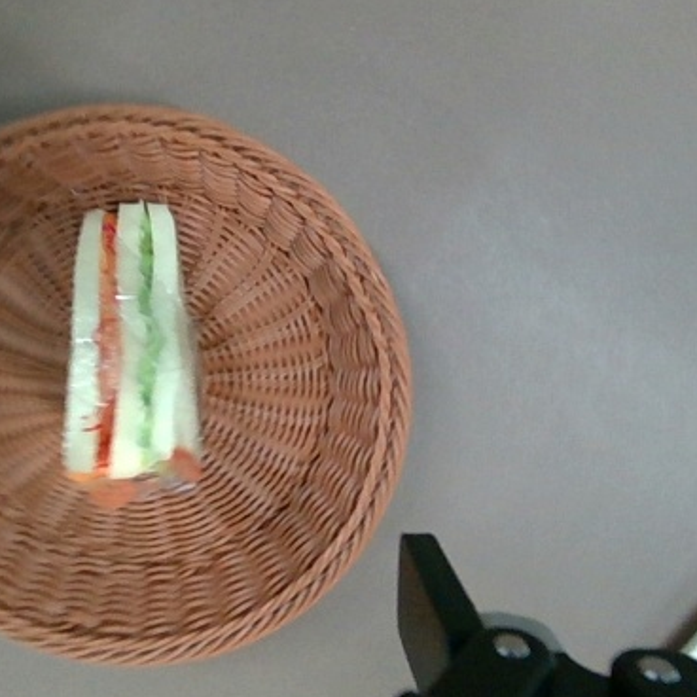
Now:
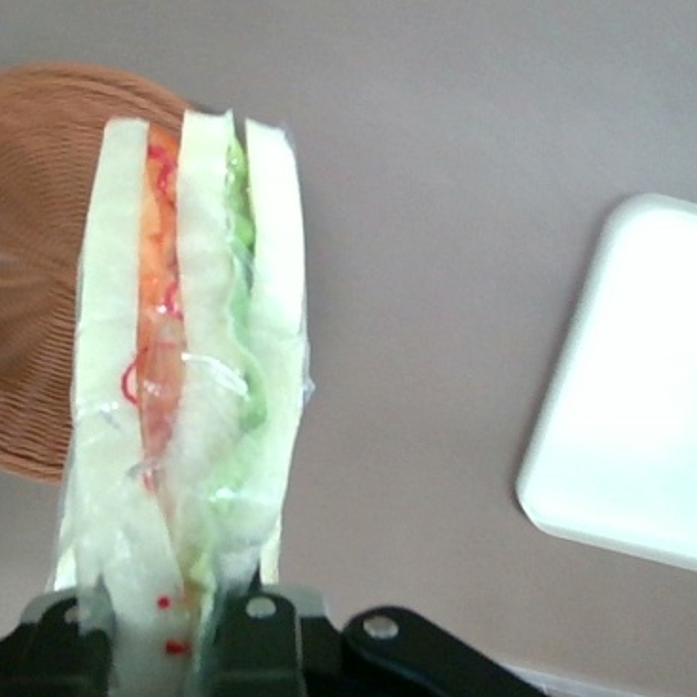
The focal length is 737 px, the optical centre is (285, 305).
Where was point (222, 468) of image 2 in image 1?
moved
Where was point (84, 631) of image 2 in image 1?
on the gripper
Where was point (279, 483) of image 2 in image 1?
moved
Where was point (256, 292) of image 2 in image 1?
moved
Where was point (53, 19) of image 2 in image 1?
[228, 66]
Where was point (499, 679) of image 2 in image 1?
on the gripper
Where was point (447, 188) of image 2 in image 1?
[598, 444]
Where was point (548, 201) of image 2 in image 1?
out of view
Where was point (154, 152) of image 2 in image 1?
moved
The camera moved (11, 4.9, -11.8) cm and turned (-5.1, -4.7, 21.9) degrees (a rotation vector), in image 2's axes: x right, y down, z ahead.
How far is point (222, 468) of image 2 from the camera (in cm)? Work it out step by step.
Match in image 1: it moved, so can't triangulate
Depth ≈ 13.4 cm
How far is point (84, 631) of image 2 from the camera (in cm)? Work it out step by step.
Match in image 1: it moves with the camera, so can't triangulate
Depth ≈ 10.9 cm
